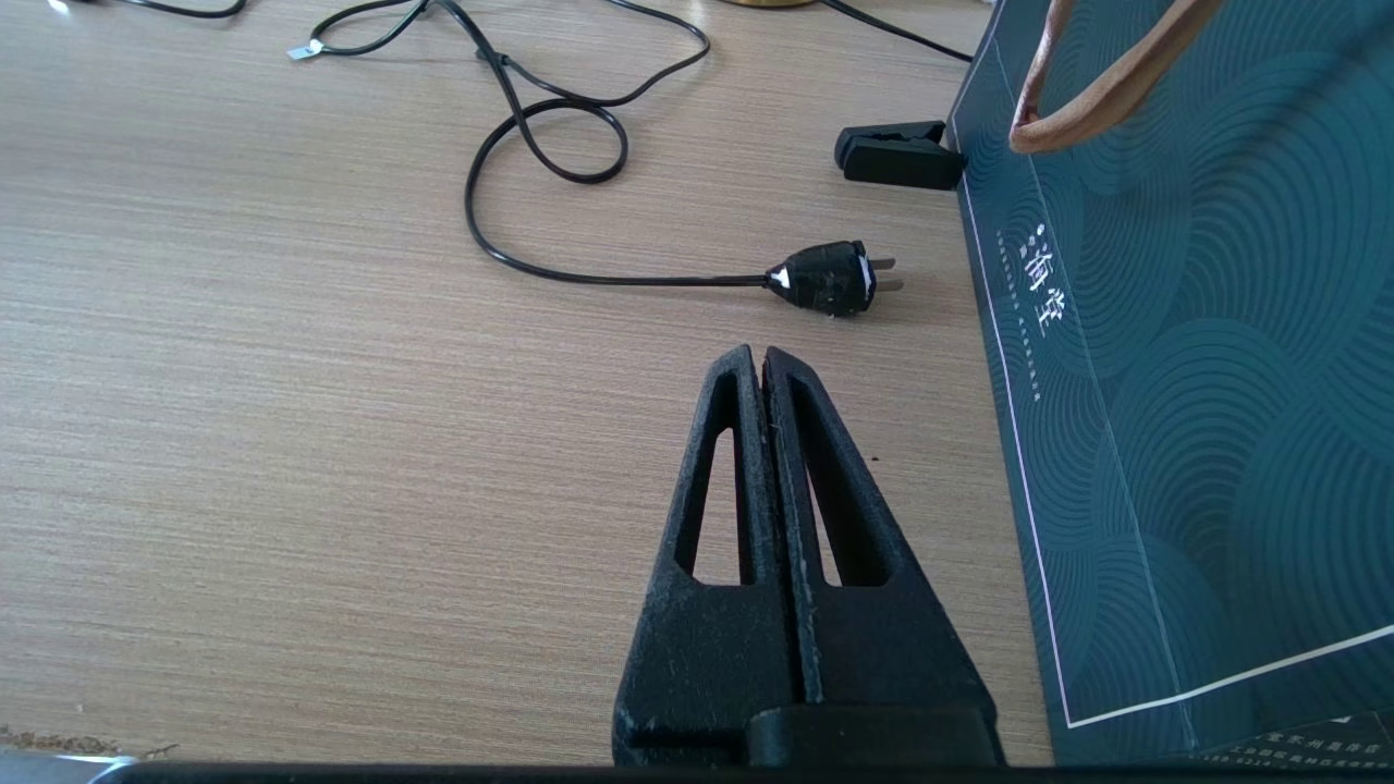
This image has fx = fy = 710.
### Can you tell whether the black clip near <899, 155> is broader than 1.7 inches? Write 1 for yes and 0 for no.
0

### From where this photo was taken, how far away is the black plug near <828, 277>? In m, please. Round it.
I'd estimate 0.24 metres.

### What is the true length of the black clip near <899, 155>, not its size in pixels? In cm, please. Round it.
Somewhere around 5 centimetres.

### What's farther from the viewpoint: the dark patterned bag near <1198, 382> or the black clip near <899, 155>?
The black clip is the more distant one.

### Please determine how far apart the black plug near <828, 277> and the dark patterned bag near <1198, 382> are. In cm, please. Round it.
Around 12 centimetres.

